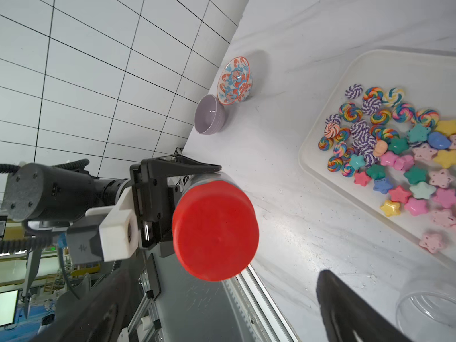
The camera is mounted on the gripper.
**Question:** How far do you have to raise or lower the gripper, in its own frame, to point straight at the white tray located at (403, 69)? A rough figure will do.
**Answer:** You'd move 9cm up.

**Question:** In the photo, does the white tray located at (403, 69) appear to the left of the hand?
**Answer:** No.

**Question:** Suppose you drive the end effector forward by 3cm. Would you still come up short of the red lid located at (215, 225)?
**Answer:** Yes.

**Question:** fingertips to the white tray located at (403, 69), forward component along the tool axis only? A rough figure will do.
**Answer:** That'd be 27cm.

